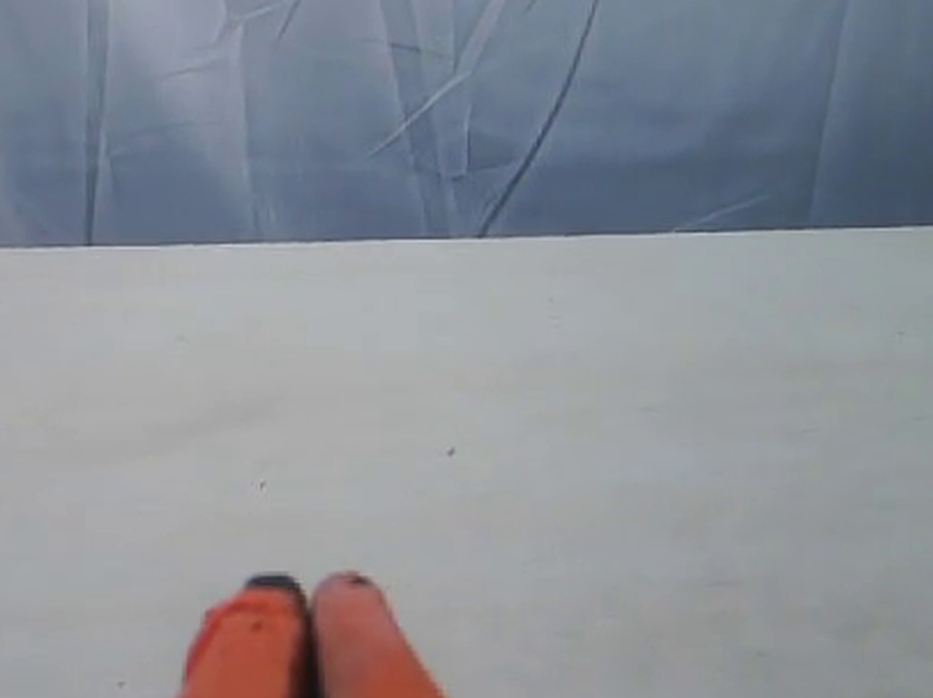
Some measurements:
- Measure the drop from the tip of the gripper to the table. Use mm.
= 195
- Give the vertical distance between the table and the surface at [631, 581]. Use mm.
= 0
